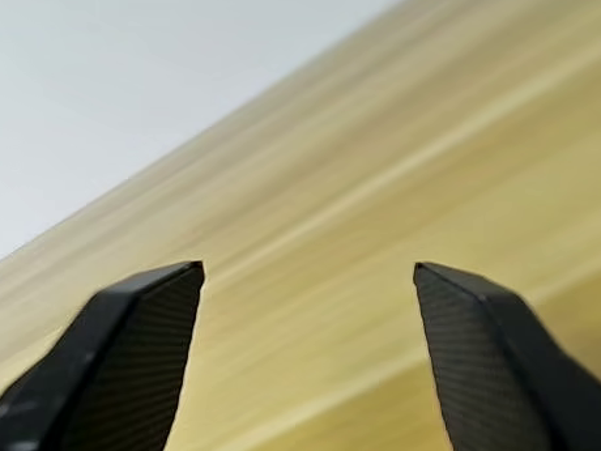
How far away does the spot at pixel (25,194) sit from the point where this was shot? Roughly is fine. Tell me briefly.
582 millimetres, roughly.
Tell me which of the spot at pixel (60,215) and the spot at pixel (166,305) is more distant from the lens. Tell me briefly.
The spot at pixel (60,215), I'd say.
camera to the spot at pixel (17,0) distance pls
Roughly is fine. Tell me briefly.
463 millimetres, roughly.
Depth to the spot at pixel (406,173), please. Roughly is fine. Tell me briefly.
236 millimetres from the camera.
